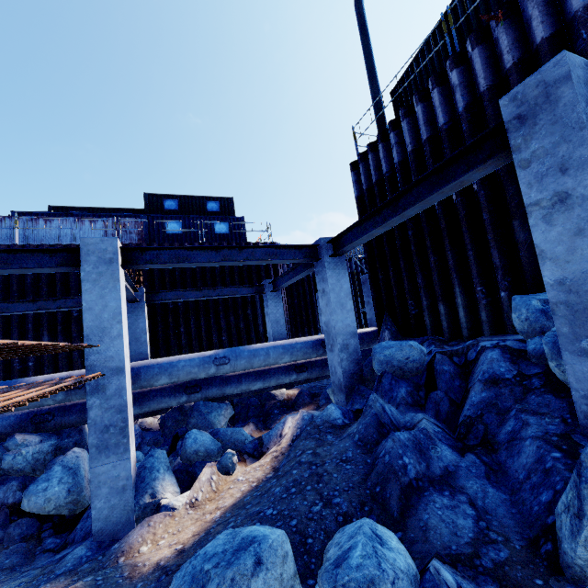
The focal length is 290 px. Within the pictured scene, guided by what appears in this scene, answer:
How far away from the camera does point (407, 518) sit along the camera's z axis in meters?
2.87

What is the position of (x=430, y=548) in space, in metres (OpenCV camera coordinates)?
(1.15, 2.14, 2.47)

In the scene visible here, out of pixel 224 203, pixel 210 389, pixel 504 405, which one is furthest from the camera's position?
pixel 224 203

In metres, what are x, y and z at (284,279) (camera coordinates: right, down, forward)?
(-0.35, -0.52, 10.66)

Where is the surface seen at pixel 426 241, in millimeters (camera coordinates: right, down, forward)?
(3316, -1320, 7344)

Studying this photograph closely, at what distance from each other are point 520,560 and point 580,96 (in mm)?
3966

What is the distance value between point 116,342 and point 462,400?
597 cm

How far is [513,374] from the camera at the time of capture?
13.3 ft

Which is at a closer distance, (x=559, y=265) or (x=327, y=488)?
(x=559, y=265)

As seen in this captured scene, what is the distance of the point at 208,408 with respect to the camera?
8.29 metres

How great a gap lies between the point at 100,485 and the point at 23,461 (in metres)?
2.77

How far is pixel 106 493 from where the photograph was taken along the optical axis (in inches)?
193

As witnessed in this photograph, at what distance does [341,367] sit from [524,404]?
374 centimetres

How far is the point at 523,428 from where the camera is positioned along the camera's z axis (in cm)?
323

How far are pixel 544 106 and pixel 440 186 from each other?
59.7 inches

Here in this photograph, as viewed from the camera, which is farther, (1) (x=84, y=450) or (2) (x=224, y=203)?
(2) (x=224, y=203)

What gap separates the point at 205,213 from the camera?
21.3 meters

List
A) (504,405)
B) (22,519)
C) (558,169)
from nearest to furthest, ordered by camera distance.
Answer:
(558,169)
(504,405)
(22,519)

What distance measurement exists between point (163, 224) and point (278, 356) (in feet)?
43.6

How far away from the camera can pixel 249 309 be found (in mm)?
16188

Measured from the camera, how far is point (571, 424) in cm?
298

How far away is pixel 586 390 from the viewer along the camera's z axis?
9.09ft

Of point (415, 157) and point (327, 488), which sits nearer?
point (327, 488)
